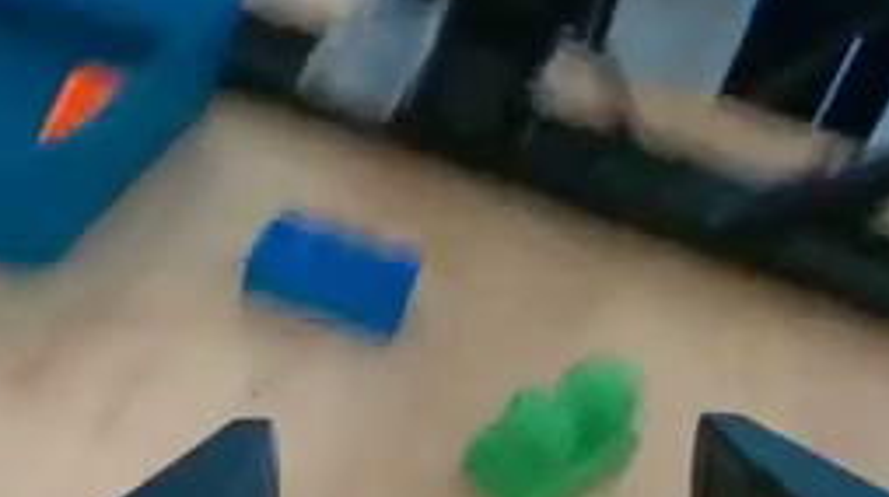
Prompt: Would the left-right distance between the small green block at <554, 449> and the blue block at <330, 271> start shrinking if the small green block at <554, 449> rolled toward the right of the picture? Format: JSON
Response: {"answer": "no"}

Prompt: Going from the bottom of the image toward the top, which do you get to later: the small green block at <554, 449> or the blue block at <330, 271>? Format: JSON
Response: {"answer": "the blue block"}

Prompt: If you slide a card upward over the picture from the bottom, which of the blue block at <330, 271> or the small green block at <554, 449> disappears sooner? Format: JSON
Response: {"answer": "the small green block"}

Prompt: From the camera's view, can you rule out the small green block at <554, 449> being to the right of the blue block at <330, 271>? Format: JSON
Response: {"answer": "no"}

